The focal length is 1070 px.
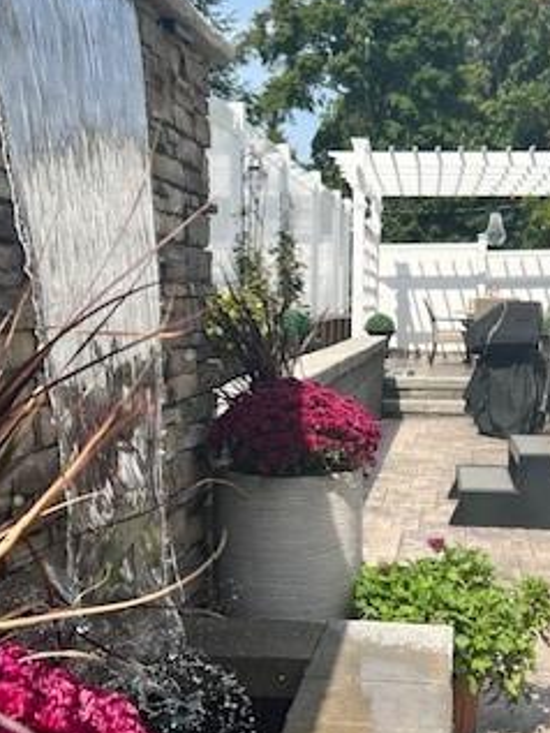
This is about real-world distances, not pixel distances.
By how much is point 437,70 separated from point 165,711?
2824cm

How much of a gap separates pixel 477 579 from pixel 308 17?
27.3 m

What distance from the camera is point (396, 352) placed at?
17.6m

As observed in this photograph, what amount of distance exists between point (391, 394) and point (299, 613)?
28.5ft

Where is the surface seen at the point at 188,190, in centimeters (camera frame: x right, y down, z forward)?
(-32, -65, 402)

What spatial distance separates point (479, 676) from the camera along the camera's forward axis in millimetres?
3205

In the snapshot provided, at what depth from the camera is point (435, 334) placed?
16.5 m

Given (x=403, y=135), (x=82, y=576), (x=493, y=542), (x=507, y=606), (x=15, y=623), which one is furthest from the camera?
(x=403, y=135)

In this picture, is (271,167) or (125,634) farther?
(271,167)

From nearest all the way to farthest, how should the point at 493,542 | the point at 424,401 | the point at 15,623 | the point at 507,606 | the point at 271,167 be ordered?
the point at 15,623
the point at 507,606
the point at 493,542
the point at 271,167
the point at 424,401

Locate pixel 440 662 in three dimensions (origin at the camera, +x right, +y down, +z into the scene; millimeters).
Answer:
(463, 830, 2945)

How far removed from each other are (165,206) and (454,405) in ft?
28.5

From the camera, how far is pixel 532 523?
6.38 metres

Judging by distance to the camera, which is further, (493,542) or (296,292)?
(296,292)

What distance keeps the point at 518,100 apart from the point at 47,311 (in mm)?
31362

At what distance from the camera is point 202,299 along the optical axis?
4.10 meters

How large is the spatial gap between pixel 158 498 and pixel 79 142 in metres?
1.10

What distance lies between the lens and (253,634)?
10.6 ft

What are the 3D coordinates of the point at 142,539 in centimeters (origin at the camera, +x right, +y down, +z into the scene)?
(-38, 50, 308)

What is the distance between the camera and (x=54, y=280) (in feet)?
7.99

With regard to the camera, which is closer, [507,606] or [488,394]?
[507,606]

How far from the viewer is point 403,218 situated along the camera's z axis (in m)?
25.8

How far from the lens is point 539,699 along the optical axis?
3698 millimetres
